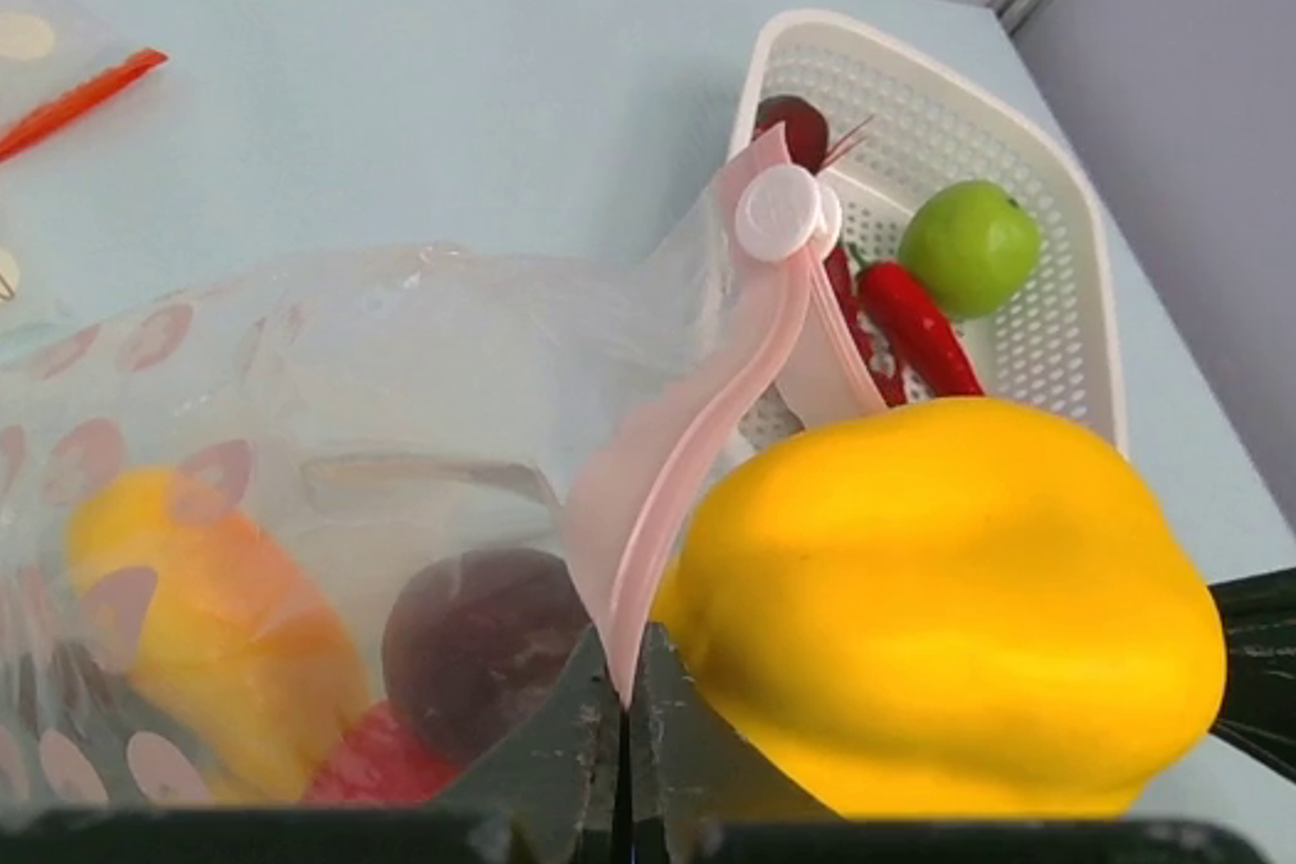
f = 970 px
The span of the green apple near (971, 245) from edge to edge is 7.4 cm.
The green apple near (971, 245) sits 54.8 cm from the camera.
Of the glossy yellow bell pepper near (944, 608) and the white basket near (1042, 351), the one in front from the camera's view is the glossy yellow bell pepper.
